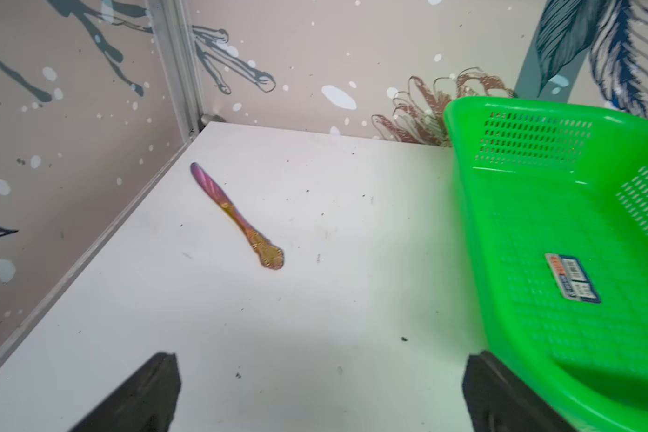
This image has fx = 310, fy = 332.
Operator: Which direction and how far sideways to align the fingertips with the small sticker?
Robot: right 10in
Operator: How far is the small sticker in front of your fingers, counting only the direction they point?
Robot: 7in
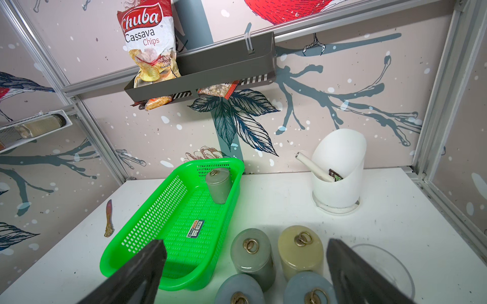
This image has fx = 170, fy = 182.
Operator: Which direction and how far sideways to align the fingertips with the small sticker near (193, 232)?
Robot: left 6in
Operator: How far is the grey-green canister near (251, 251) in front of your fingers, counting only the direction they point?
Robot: 5in
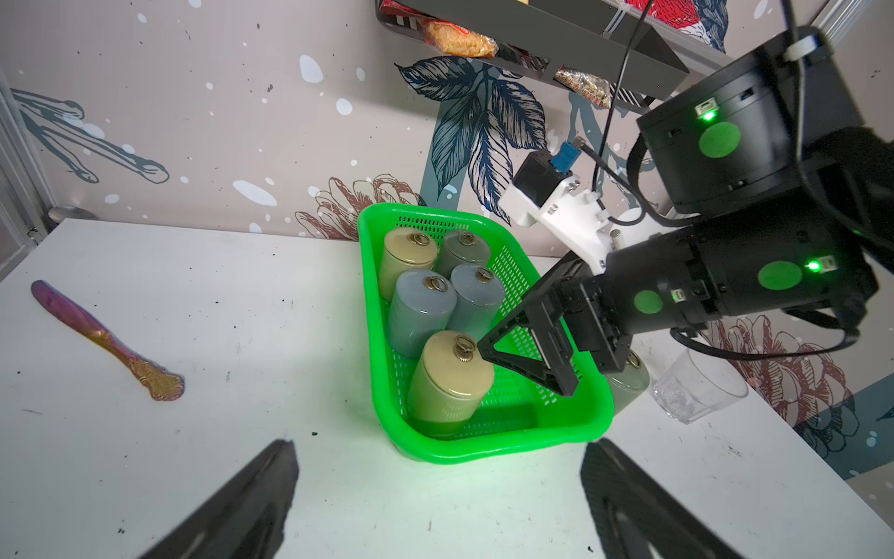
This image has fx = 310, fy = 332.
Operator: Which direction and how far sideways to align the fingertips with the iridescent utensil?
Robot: left 11in
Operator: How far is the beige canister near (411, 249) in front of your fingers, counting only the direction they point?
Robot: 14in
